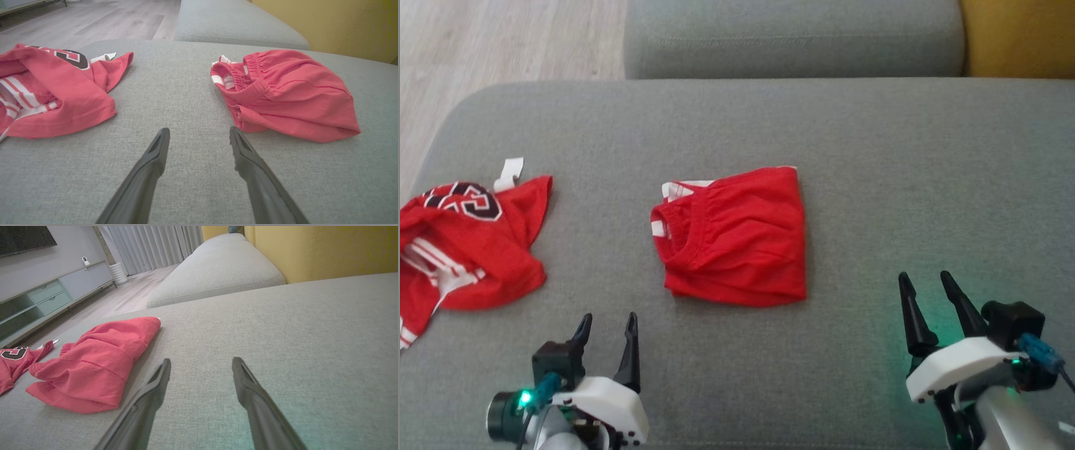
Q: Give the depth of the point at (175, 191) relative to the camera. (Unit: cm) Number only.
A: 13.6
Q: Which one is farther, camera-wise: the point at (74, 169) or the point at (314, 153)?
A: point at (314, 153)
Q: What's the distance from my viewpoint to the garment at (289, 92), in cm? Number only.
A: 15.9
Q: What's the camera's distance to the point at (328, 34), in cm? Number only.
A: 56.6
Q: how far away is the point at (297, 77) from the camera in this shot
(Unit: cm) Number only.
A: 16.7
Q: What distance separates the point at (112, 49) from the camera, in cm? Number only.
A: 32.4
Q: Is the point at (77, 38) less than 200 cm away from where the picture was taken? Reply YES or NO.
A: YES
